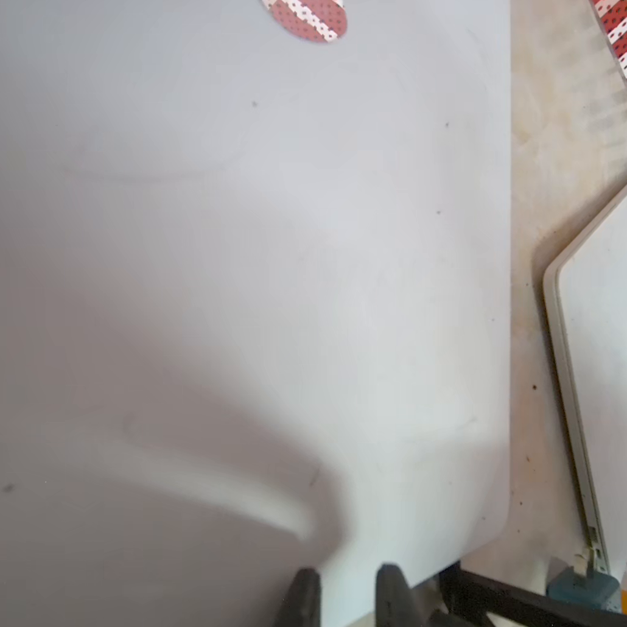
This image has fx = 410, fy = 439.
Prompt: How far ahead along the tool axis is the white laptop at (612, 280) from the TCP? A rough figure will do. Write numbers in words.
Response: nineteen centimetres

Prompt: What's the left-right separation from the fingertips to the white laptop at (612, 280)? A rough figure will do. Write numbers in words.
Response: right by seventeen centimetres

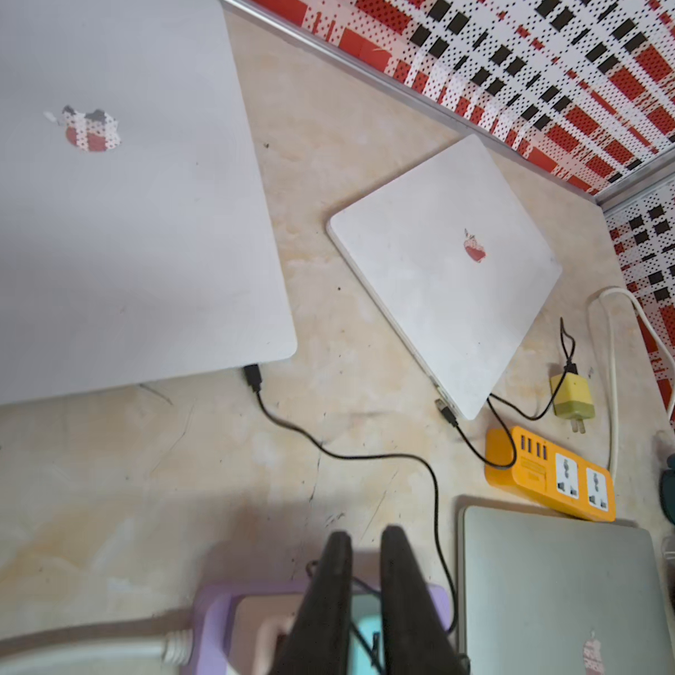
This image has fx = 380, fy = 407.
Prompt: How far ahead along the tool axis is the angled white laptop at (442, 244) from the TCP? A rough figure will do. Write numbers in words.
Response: thirty-three centimetres

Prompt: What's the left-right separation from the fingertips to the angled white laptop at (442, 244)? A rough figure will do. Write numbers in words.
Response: right by eight centimetres

